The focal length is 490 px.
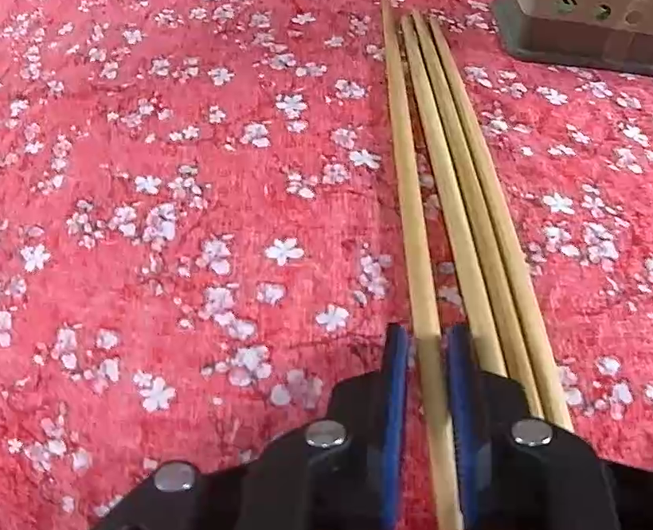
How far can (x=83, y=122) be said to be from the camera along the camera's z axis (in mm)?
187

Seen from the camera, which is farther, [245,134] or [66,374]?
[245,134]

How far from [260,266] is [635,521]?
11.8 cm

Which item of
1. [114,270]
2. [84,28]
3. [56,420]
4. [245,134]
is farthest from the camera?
[84,28]

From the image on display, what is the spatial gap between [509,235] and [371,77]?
0.093 m

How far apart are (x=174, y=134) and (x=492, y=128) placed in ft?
0.404

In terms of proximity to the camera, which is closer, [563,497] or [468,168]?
[563,497]

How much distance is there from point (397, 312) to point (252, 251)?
0.048 meters

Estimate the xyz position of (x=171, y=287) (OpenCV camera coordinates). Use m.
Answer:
(-0.047, 0.007, 0.144)

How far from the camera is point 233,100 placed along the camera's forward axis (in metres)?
0.187

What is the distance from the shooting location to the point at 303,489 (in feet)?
0.228

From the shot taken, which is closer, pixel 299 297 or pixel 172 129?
pixel 299 297

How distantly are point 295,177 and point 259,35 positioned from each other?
0.306ft

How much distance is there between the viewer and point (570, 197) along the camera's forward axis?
15.3cm

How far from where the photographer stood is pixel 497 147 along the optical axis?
0.550 feet

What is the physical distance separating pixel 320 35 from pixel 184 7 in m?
0.085

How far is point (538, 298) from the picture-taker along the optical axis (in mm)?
135

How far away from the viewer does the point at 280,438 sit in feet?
0.265

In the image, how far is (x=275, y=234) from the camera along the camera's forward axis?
152 mm

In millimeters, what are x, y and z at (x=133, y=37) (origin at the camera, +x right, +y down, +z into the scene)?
(-104, -111, 218)

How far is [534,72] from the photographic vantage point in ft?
0.629

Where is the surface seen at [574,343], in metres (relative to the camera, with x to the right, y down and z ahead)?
(0.070, 0.024, 0.126)

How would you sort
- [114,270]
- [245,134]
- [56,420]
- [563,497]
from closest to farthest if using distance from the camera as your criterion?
[563,497], [56,420], [114,270], [245,134]
